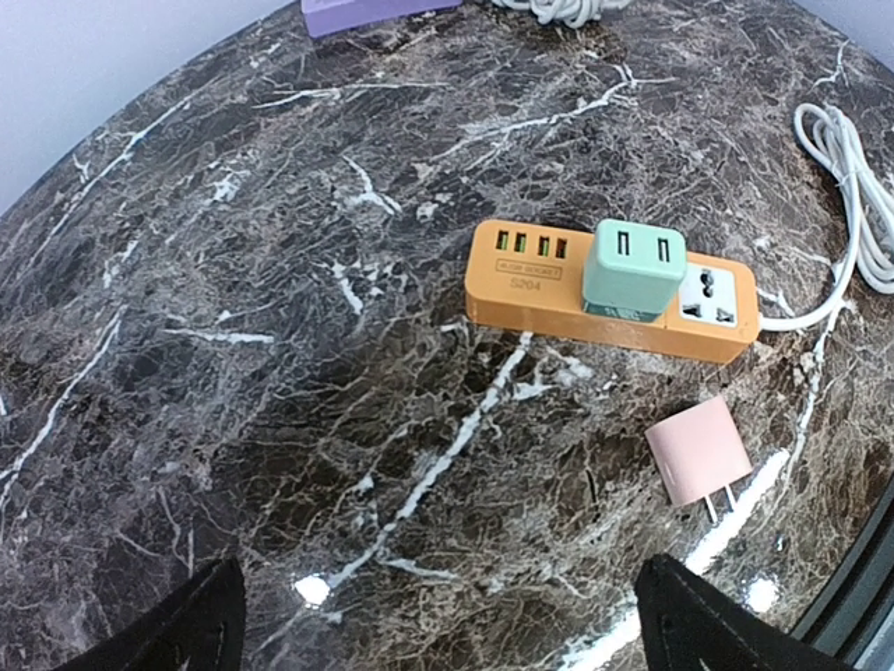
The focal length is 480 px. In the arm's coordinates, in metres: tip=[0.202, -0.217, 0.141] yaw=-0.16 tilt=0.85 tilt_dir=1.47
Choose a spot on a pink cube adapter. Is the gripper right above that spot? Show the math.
Pink cube adapter: at (696, 446)
Going straight down, the gripper lands at: (465, 564)
Gap right in the image ≈ 0.110 m
Gap up in the image ≈ 0.044 m
Image right, in the arm's axes = (cos(yaw), sin(yaw)) = (cos(-0.16), sin(-0.16)) = (0.987, -0.159)
Image up, in the arm's axes = (-sin(yaw), cos(yaw)) = (0.159, 0.987)
Move = gap right × image right + gap up × image up = 0.110 × (0.987, -0.159) + 0.044 × (0.159, 0.987) = (0.116, 0.026) m
Goal = tip + move = (0.202, -0.217) + (0.116, 0.026) = (0.318, -0.191) m
Length of the move = √(0.116² + 0.026²) = 0.119 m
Lined up (within 0.02 m)? 0.119 ≥ 0.02, so no
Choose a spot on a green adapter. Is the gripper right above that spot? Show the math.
Green adapter: at (634, 271)
Going straight down, the gripper lands at: (465, 564)
Gap right in the image ≈ 0.075 m
Gap up in the image ≈ 0.109 m
Image right, in the arm's axes = (cos(yaw), sin(yaw)) = (cos(-0.16), sin(-0.16)) = (0.987, -0.159)
Image up, in the arm's axes = (-sin(yaw), cos(yaw)) = (0.159, 0.987)
Move = gap right × image right + gap up × image up = 0.075 × (0.987, -0.159) + 0.109 × (0.159, 0.987) = (0.091, 0.096) m
Goal = tip + move = (0.202, -0.217) + (0.091, 0.096) = (0.293, -0.121) m
Length of the move = √(0.091² + 0.096²) = 0.132 m
Lined up (within 0.02 m)? 0.132 ≥ 0.02, so no
